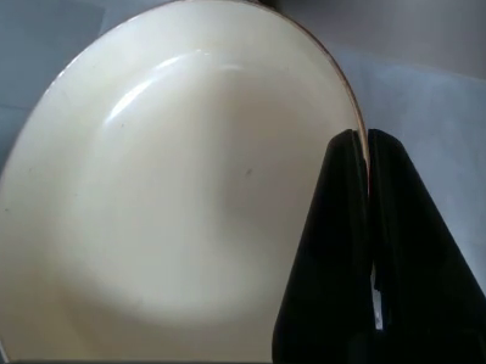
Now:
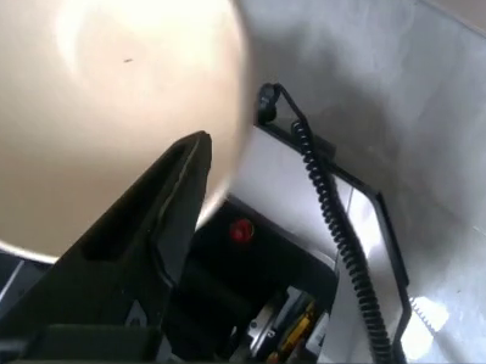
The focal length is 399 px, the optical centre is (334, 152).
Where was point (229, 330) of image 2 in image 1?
out of view
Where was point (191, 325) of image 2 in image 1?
out of view
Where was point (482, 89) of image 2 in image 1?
[397, 104]
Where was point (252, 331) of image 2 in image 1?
out of view
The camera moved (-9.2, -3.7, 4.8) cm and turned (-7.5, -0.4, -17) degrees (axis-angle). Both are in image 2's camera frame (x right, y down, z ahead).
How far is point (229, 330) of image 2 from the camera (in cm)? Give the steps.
In image 1: out of view, so can't triangulate
Estimated depth ≈ 50.8 cm
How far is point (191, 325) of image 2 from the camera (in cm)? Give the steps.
In image 1: out of view, so can't triangulate
Estimated depth ≈ 49.9 cm
